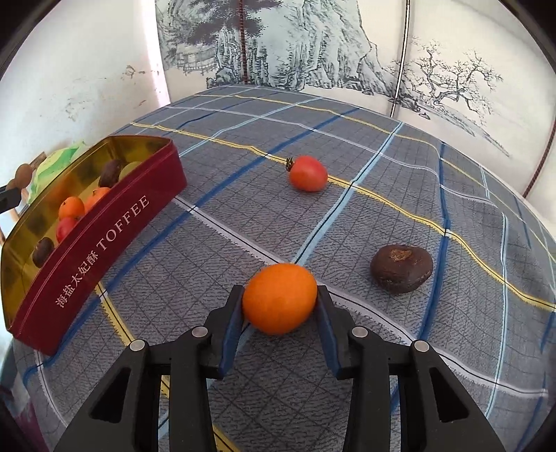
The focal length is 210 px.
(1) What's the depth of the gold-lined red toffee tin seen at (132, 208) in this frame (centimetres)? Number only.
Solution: 14.6
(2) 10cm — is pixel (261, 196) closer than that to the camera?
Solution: no
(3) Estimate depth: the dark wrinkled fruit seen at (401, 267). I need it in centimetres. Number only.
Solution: 11.1
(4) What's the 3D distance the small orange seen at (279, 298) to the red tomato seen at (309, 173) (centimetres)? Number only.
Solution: 11.7
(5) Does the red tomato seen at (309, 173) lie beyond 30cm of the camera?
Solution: no
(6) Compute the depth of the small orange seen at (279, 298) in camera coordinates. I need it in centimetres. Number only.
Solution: 9.6
